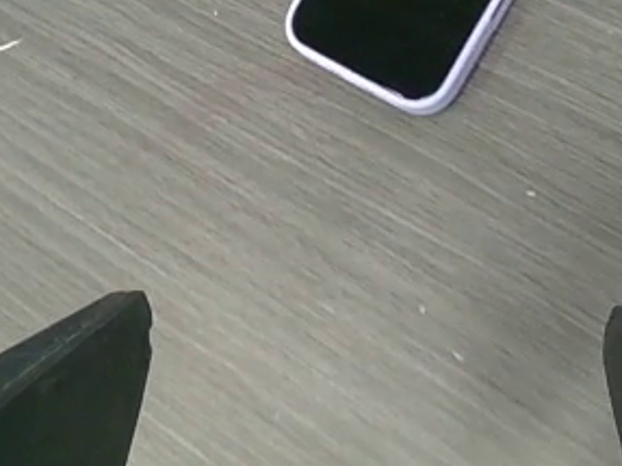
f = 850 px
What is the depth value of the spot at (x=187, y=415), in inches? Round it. Depth: 13 inches.
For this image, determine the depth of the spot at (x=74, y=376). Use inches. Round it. Roughly 5 inches from the viewpoint.
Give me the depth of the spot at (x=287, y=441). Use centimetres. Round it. 32 centimetres, roughly.
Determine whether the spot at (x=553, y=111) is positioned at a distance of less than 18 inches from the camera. Yes.
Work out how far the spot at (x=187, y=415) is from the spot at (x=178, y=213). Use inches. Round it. Estimated: 3 inches.
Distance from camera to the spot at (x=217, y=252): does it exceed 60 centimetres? No.
